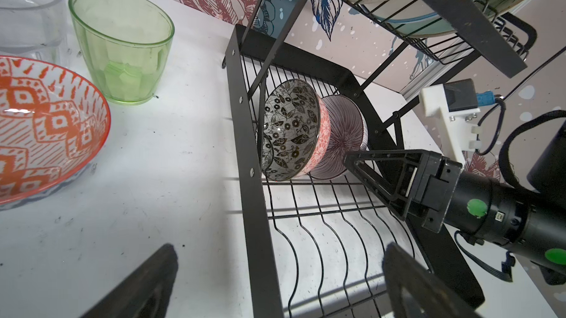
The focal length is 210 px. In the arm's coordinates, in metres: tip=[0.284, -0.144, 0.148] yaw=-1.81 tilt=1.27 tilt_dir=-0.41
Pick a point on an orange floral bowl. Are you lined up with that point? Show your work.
Orange floral bowl: pixel (44, 111)
Spot straight below the gripper: (200, 300)
Gap right in the picture ≈ -0.173 m
Gap up in the picture ≈ 0.116 m
Picture right, in the arm's axes = (cos(yaw), sin(yaw)) = (cos(-1.81), sin(-1.81)) = (-0.237, -0.972)
Picture up, in the arm's axes = (-sin(yaw), cos(yaw)) = (0.972, -0.237)
Move = gap right × picture right + gap up × picture up = -0.173 × (-0.237, -0.972) + 0.116 × (0.972, -0.237) = (0.154, 0.141) m
Goal = tip + move = (0.284, -0.144) + (0.154, 0.141) = (0.438, -0.003) m
Length of the move = √(0.154² + 0.141²) = 0.209 m
Lined up (within 0.02 m)? 0.209 ≥ 0.02, so no
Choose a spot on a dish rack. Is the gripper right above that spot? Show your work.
Dish rack: pixel (320, 229)
Spot straight below the gripper: (200, 300)
Gap right in the picture ≈ 0.136 m
Gap up in the picture ≈ 0.076 m
Picture right, in the arm's axes = (cos(yaw), sin(yaw)) = (cos(-1.81), sin(-1.81)) = (-0.237, -0.972)
Picture up, in the arm's axes = (-sin(yaw), cos(yaw)) = (0.972, -0.237)
Move = gap right × picture right + gap up × picture up = 0.136 × (-0.237, -0.972) + 0.076 × (0.972, -0.237) = (0.042, -0.150) m
Goal = tip + move = (0.284, -0.144) + (0.042, -0.150) = (0.326, -0.294) m
Length of the move = √(0.042² + (-0.150)²) = 0.156 m
Lined up (within 0.02 m)? 0.156 ≥ 0.02, so no
